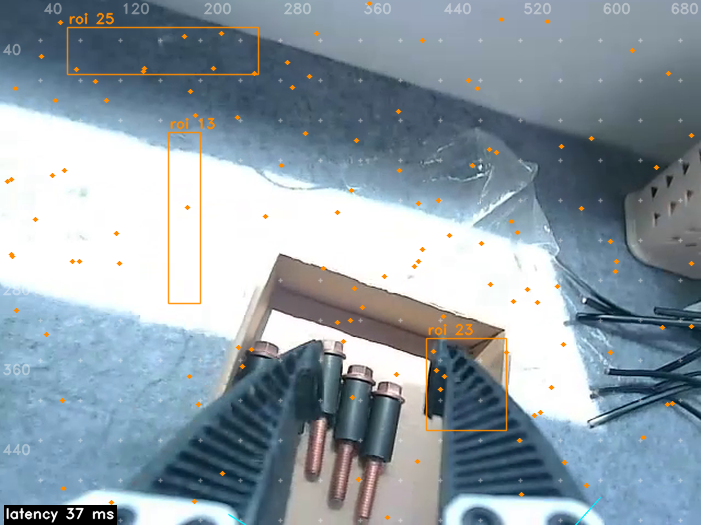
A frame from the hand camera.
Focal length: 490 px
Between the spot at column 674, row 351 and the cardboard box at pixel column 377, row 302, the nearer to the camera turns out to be the cardboard box at pixel column 377, row 302.
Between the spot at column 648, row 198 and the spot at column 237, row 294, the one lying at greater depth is the spot at column 648, row 198.
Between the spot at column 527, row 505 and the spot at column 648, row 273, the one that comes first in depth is the spot at column 527, row 505.
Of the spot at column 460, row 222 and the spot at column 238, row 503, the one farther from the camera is the spot at column 460, row 222.
